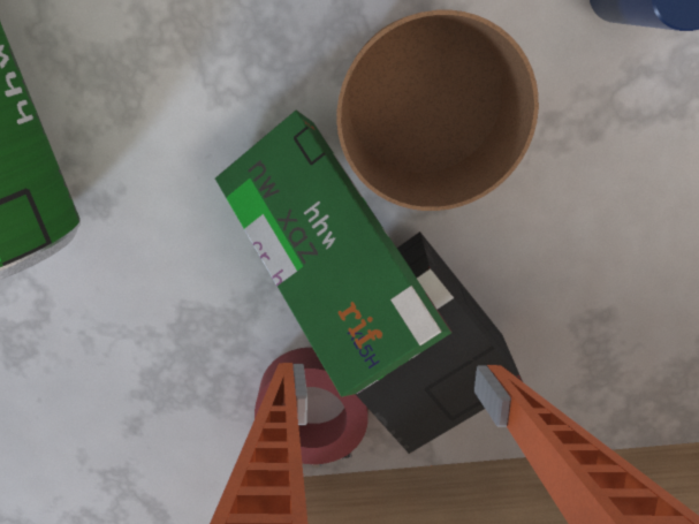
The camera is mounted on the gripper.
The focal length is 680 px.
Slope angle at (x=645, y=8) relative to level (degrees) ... 90
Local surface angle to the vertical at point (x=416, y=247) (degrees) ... 0
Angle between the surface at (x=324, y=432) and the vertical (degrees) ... 0
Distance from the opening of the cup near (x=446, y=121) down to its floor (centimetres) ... 4.0
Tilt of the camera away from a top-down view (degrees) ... 21
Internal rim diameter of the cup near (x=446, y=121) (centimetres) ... 6.1
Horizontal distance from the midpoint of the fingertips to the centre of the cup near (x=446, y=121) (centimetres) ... 4.8
